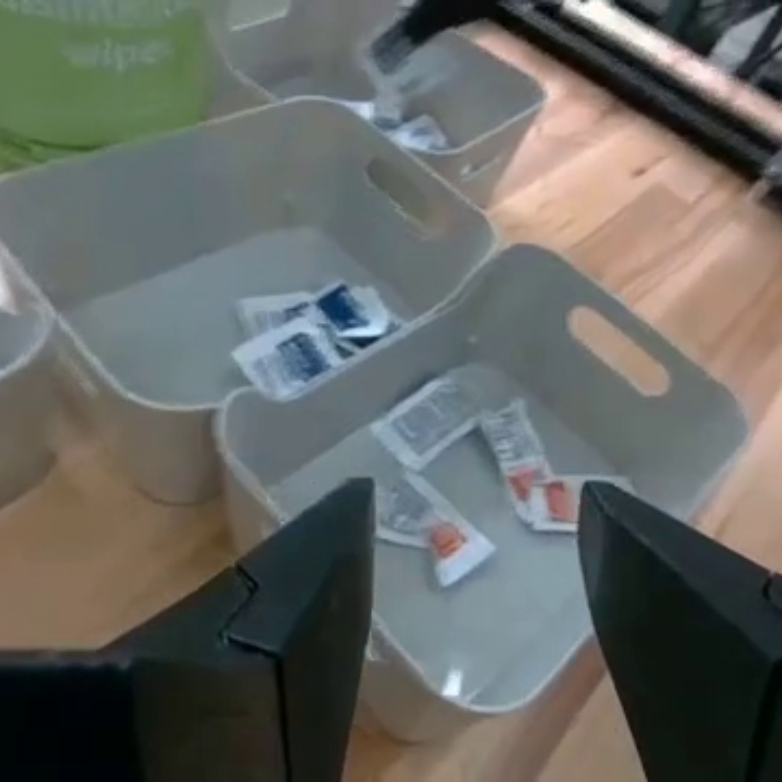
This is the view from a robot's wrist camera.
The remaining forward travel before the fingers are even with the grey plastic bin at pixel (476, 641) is 141mm.
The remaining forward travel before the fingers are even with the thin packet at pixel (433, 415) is 230mm.
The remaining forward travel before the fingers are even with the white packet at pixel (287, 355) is 231mm.
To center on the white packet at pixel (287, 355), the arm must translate left.
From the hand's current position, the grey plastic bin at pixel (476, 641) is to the right.
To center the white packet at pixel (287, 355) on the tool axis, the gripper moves 71mm to the left and 42mm down.
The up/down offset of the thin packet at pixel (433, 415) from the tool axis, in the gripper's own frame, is 73mm down.
